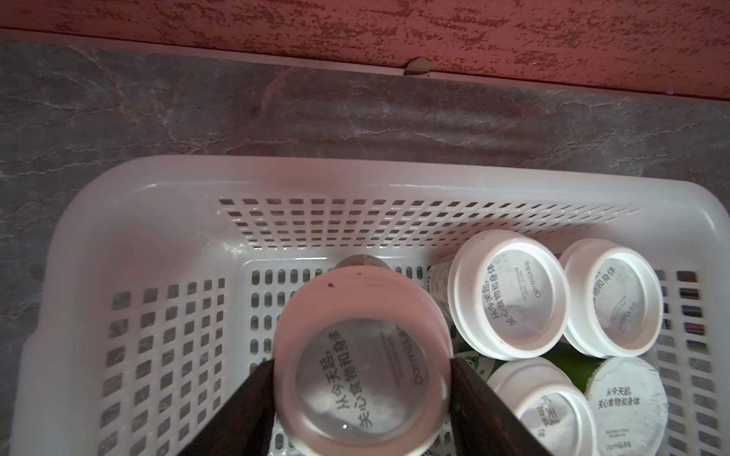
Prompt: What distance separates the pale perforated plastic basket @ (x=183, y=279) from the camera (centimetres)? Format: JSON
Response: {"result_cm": 14.0}

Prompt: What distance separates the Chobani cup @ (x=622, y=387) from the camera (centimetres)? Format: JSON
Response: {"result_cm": 16.6}

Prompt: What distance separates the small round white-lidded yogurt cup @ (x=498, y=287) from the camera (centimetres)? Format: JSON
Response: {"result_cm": 15.5}

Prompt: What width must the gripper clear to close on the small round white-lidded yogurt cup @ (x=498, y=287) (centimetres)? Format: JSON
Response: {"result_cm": 6.9}

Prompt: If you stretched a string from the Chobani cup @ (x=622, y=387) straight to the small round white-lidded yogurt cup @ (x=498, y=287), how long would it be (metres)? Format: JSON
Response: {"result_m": 0.108}

